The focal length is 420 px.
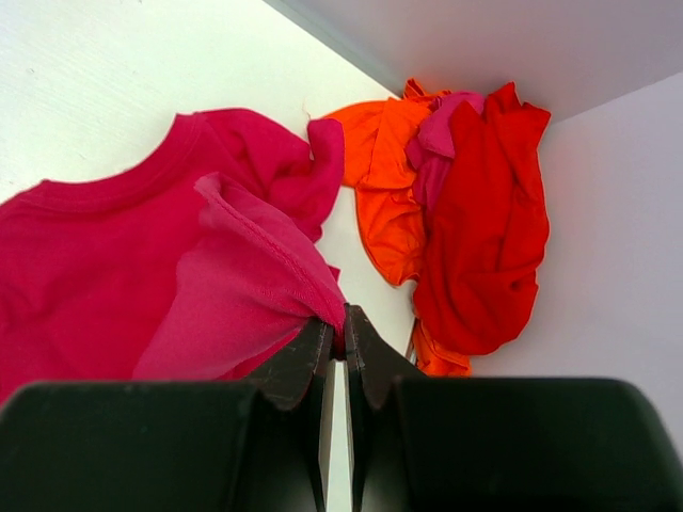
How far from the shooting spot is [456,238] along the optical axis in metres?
0.48

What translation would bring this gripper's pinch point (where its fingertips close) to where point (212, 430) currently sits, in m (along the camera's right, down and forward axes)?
(-0.011, -0.005, -0.112)

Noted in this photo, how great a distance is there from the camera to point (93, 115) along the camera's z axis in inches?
15.36

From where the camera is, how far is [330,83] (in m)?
0.53

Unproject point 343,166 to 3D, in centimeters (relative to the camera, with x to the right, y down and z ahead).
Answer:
(0.6, -9.6, 46.5)

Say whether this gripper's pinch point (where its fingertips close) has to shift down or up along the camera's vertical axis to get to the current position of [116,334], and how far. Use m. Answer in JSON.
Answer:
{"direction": "down", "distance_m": 0.052}

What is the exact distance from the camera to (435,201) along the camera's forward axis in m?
0.51

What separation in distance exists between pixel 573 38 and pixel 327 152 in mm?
298

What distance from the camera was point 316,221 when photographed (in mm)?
449

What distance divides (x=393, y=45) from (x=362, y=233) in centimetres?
25.1

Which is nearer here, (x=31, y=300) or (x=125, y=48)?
(x=31, y=300)

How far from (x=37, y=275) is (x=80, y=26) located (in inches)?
9.39

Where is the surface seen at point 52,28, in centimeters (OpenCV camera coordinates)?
(-26.2, -20.8, 38.2)

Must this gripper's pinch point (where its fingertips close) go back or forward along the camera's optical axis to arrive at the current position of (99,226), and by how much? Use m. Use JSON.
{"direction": "forward", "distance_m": 0.230}

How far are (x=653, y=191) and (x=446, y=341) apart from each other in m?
0.27

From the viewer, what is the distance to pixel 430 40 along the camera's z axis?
1.695ft

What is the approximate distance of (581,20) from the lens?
43.5cm

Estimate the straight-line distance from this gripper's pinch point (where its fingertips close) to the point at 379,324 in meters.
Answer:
0.38

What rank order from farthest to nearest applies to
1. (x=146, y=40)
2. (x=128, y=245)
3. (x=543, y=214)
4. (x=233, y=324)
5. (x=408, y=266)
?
(x=408, y=266) > (x=543, y=214) > (x=146, y=40) > (x=128, y=245) > (x=233, y=324)

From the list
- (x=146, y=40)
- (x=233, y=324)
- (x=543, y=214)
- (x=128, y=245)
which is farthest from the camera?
(x=543, y=214)

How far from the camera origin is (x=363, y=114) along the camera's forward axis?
53.6cm

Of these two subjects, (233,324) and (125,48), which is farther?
(125,48)

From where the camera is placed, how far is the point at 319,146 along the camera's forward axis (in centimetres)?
47.3

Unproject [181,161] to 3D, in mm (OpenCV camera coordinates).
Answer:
(-155, -92, 417)

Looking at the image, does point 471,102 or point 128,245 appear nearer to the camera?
point 128,245

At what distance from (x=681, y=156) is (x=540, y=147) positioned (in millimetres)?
184
